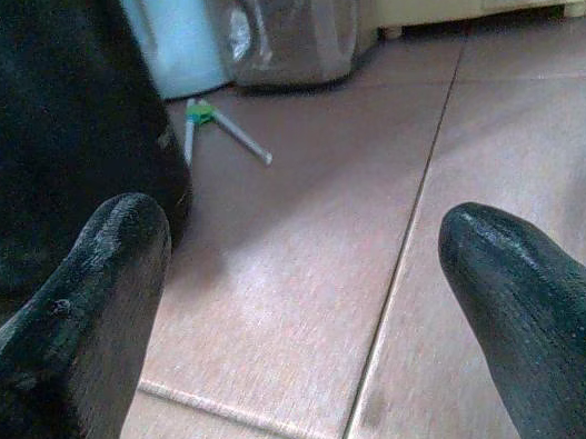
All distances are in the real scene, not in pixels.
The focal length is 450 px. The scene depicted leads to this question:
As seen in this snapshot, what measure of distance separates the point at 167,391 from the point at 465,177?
0.177 metres

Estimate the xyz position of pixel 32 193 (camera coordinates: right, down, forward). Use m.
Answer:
(-0.103, -0.010, 0.174)

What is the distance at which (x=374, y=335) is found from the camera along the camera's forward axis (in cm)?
16.9

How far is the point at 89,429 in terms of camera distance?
6.2cm

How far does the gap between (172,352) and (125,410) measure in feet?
0.364

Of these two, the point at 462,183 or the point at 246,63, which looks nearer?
the point at 462,183

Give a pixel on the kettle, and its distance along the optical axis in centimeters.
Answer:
[27,112], 16.5 centimeters

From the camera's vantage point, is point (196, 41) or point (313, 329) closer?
point (313, 329)

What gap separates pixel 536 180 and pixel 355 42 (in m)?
0.197

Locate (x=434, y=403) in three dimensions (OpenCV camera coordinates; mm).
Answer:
(45, 59, 143)

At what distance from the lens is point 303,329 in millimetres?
178

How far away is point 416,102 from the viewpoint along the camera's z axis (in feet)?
1.044

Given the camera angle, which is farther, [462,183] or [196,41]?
[196,41]

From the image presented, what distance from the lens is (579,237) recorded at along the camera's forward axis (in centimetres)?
18.5

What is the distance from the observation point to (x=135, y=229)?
85 millimetres

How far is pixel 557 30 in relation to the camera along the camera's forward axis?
0.370 metres

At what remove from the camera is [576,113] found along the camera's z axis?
264mm

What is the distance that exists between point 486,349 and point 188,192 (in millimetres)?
196
